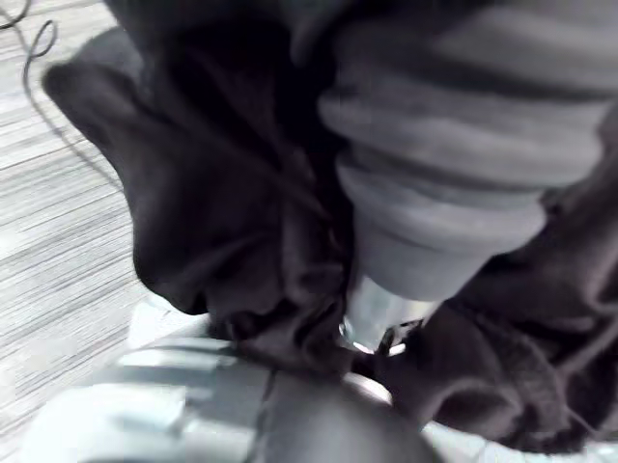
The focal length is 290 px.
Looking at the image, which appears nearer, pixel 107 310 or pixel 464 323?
pixel 464 323

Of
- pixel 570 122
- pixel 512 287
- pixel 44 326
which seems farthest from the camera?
pixel 44 326

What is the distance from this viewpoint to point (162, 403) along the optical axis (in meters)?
0.147

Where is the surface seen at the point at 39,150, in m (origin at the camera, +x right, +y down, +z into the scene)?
(-0.500, -0.164, 0.530)

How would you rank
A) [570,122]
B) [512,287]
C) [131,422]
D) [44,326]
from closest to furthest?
[570,122] → [512,287] → [131,422] → [44,326]

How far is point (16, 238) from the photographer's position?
496mm

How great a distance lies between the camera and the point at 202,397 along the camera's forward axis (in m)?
0.153

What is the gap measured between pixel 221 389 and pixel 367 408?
0.282 feet

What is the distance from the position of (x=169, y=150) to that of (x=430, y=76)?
0.072 meters

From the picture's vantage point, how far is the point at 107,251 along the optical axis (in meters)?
0.533

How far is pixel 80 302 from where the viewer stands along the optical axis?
50.5 cm

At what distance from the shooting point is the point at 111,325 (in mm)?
511

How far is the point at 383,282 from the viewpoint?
83mm

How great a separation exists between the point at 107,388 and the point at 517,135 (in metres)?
0.198

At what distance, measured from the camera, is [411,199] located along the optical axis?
6.1 centimetres

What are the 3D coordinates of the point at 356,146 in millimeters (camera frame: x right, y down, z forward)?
(9, -20, 62)

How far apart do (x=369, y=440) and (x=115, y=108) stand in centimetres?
17.4

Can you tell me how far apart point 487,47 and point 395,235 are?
38 millimetres

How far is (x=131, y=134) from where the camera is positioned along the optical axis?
0.288 feet

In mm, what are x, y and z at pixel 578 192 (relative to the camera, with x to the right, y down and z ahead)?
(68, -13, 75)

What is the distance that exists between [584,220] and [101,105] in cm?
14.3

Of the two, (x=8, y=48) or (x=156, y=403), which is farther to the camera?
(x=8, y=48)

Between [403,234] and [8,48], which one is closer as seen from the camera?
[403,234]
